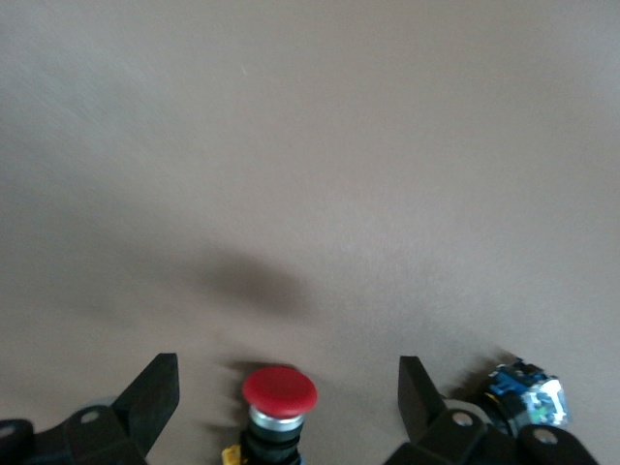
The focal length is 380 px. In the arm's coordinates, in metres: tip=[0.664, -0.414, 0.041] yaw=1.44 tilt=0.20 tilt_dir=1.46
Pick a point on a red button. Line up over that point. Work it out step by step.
Red button: pixel (283, 392)
Where the gripper would land: (278, 342)
Offset right in the image ~ -0.001 m
Offset up in the image ~ -0.018 m
Image right, in the arm's axes = (cos(yaw), sin(yaw)) = (cos(1.44), sin(1.44)) = (0.130, 0.991)
Image up, in the arm's axes = (-sin(yaw), cos(yaw)) = (-0.991, 0.130)
Move = offset right * image right + offset up * image up = -0.001 * (0.130, 0.991) + (-0.018) * (-0.991, 0.130) = (0.018, -0.003) m
Goal = tip + move = (0.664, -0.414) + (0.018, -0.003) = (0.682, -0.417) m
Distance to move = sqrt(0.018**2 + (-0.003)**2) = 0.018 m
Lined up already (within 0.02 m)? 0.018 < 0.02, so yes
